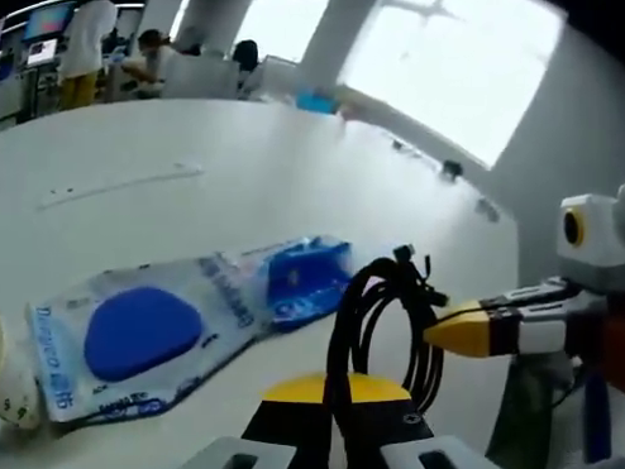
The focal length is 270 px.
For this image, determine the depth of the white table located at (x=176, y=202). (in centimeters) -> Close to 34.2cm.
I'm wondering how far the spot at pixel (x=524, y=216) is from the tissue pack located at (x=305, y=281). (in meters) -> They're about 2.096m apart.
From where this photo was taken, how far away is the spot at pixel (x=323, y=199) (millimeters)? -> The camera is 498mm from the spot at pixel (x=323, y=199).
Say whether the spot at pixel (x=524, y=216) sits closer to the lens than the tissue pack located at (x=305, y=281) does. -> No
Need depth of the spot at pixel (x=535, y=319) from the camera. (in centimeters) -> 10.7cm or so.
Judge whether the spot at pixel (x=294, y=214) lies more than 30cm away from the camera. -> Yes
